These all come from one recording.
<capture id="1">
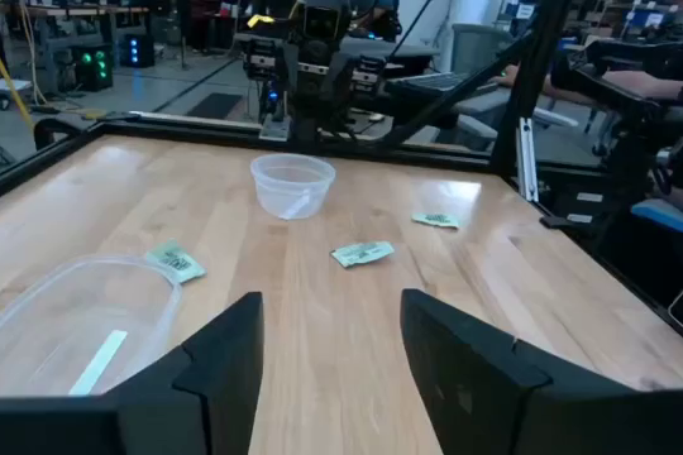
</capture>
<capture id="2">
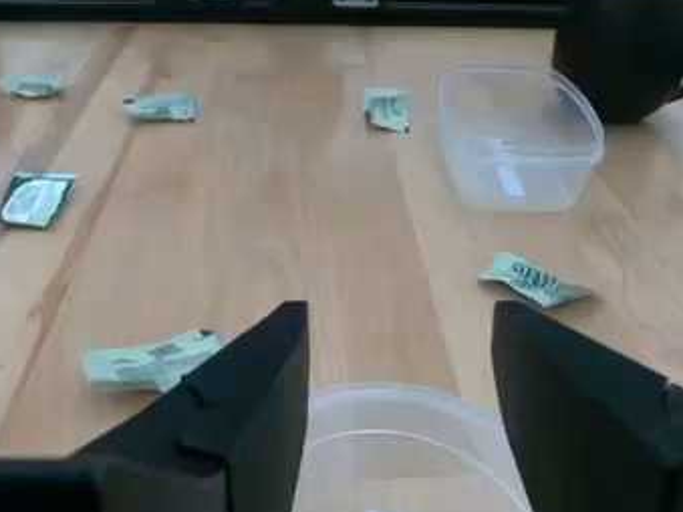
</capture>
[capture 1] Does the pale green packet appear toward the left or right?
Left.
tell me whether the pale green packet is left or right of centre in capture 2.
Right.
